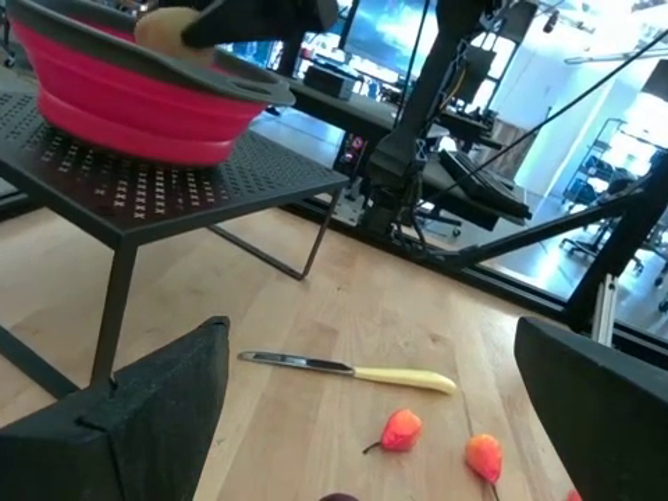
Pixel (18, 336) appears at a camera distance of 31.8 cm.
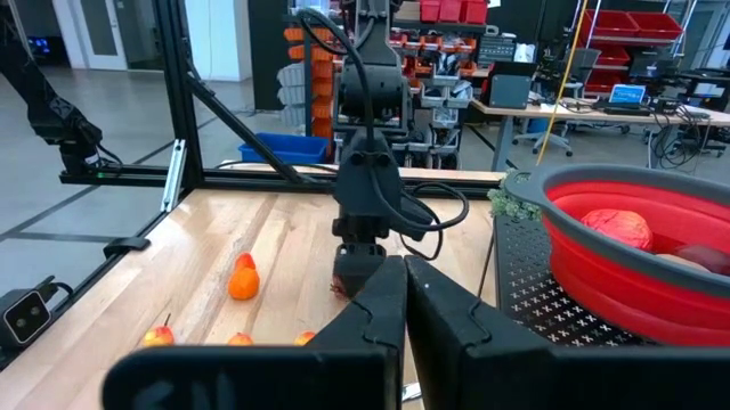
Pixel (607, 165) appears at a camera distance of 35.7 cm.
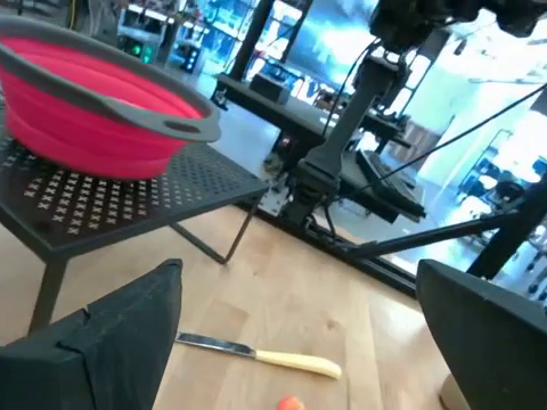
Pixel (513, 138) appears at a camera distance of 441.2 cm.
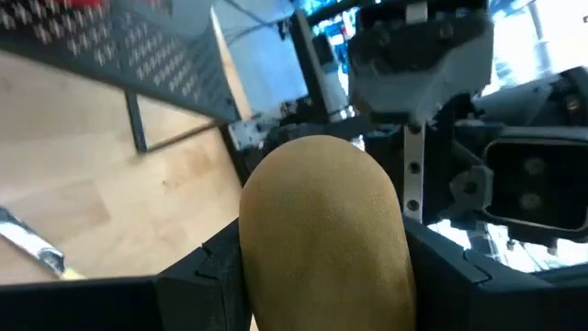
Pixel (410, 172) appears at a camera distance of 16.3 cm.
